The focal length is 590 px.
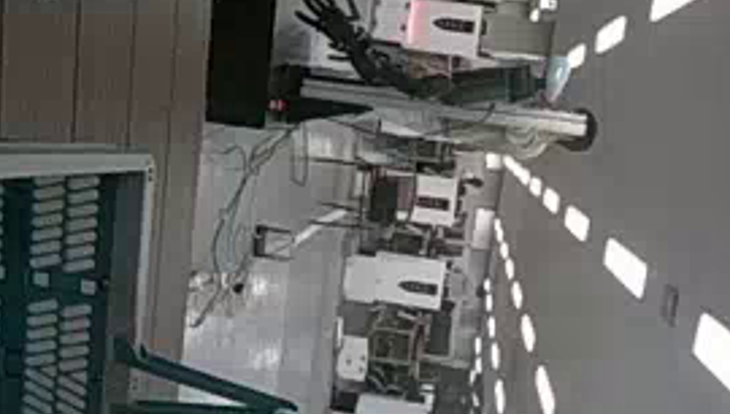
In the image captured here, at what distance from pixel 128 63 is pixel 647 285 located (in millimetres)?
4250

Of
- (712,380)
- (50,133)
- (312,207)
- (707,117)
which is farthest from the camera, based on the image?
(312,207)

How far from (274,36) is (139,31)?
66.62 inches

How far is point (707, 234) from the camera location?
11.030 ft

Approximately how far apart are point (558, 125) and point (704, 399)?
1.99m

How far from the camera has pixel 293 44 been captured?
2468 millimetres

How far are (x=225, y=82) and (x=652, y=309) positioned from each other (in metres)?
3.29

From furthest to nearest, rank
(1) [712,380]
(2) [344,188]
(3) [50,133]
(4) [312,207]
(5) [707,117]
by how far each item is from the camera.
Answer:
(2) [344,188]
(4) [312,207]
(5) [707,117]
(1) [712,380]
(3) [50,133]

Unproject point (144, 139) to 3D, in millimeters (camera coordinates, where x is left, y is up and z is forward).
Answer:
(242, 75, 678)

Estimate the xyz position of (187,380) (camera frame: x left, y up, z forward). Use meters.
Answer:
(0.112, -0.111, 0.386)

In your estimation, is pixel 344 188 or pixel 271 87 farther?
pixel 344 188

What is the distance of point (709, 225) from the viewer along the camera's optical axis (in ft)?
10.92

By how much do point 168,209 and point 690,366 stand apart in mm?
3488

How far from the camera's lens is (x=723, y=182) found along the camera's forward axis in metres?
3.26

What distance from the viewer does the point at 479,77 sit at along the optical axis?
7.107 feet

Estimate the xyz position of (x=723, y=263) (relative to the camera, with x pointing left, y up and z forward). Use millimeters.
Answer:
(-2031, -323, 3127)

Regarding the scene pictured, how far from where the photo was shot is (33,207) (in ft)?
1.30

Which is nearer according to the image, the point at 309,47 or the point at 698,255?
the point at 309,47

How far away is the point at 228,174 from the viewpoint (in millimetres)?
2921

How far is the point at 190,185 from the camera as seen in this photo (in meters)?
0.80

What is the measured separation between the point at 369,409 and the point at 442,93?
15.653ft

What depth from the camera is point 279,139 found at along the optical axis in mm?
3491
